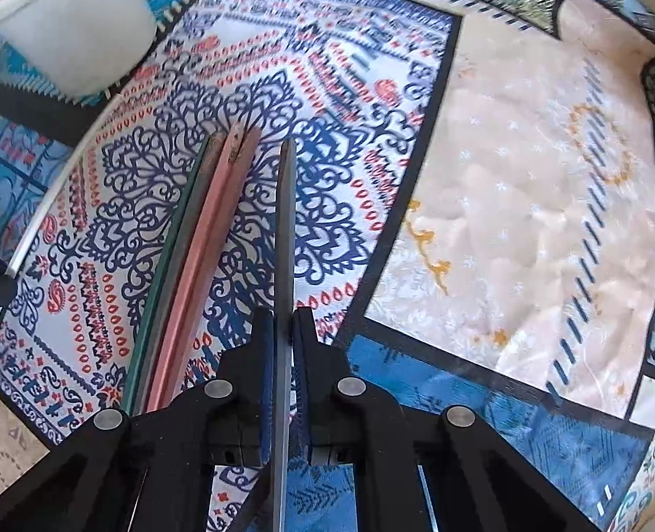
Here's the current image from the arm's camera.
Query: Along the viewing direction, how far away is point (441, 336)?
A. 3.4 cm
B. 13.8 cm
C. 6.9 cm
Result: B
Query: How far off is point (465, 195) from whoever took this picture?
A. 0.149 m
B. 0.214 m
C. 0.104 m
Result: A
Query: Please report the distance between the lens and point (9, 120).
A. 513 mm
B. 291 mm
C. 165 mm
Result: C
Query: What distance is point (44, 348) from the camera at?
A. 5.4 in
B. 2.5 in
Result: A
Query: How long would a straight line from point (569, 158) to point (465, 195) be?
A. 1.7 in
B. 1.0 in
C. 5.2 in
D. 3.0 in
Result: D
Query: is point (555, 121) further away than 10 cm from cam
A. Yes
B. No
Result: A
